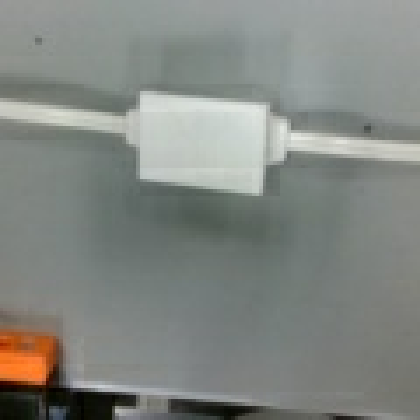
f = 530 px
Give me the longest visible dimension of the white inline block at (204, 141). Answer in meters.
The estimated length of the white inline block at (204, 141) is 0.043 meters.
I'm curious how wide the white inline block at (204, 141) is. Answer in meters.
The white inline block at (204, 141) is approximately 0.030 meters in width.
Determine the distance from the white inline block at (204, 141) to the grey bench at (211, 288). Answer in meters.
The vector from the white inline block at (204, 141) to the grey bench at (211, 288) has a length of 0.074 meters.
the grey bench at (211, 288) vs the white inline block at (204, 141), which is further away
Ranking the grey bench at (211, 288) and the white inline block at (204, 141) by depth, the farther comes out as the grey bench.
